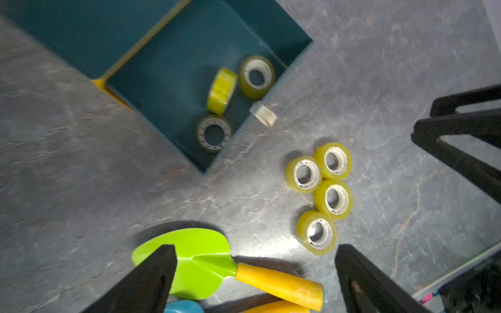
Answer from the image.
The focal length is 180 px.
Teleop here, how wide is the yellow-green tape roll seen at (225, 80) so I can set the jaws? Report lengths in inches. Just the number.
1
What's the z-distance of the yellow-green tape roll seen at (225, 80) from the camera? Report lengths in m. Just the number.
0.19
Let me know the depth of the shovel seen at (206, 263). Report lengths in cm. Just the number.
20
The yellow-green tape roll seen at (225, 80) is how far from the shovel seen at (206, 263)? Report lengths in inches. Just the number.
8
